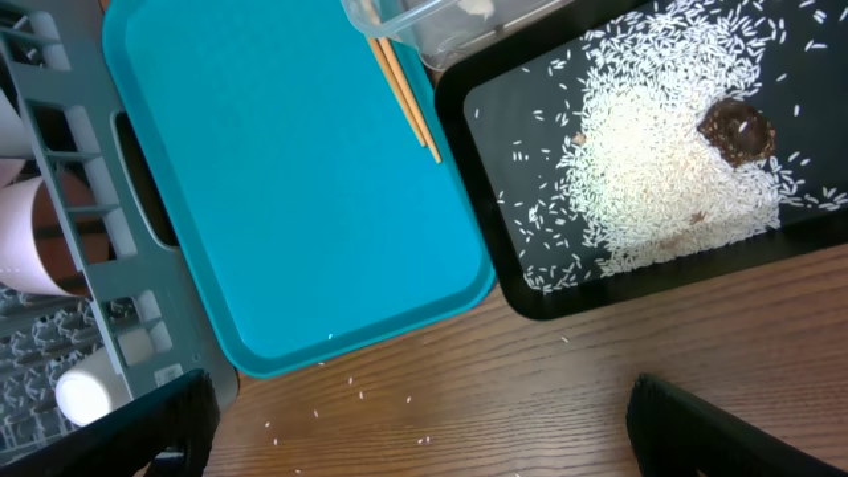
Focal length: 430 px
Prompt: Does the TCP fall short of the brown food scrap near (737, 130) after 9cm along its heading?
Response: Yes.

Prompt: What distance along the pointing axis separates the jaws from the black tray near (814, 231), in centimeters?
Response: 16.4cm.

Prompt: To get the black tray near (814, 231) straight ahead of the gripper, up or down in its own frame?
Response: Down.

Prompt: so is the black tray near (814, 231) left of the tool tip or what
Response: No.

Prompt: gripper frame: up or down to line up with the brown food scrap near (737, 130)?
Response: Up.

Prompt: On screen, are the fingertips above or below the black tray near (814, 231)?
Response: Below.

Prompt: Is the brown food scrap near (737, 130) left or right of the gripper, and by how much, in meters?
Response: Right by 0.189m.

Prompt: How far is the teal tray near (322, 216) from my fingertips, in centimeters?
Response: 31.2cm.

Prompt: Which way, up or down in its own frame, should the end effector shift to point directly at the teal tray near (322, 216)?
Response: Down.

